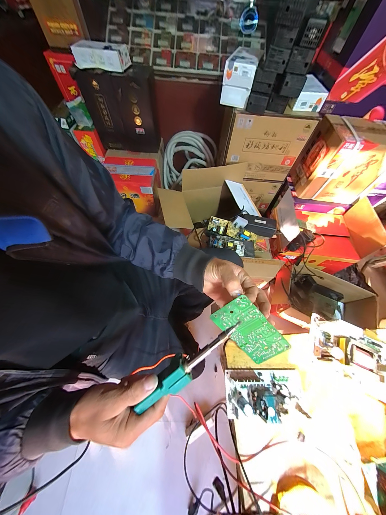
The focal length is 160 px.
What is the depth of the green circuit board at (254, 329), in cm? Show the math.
Endpoints: (226, 304), (274, 356)
Actual size ~ 11.9 cm
Apparent size = sqrt((274 - 226)**2 + (356 - 304)**2) = 71 px
Distance = focal length * actual size / apparent size = 160 * 11.9 / 71 = 26.8 cm
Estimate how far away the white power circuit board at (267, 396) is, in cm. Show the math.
Endpoints: (226, 396), (301, 396)
Actual size ~ 13.5 cm
Apparent size = 301 - 226 = 75 px
Distance = focal length * actual size / apparent size = 160 * 13.5 / 75 = 28.8 cm
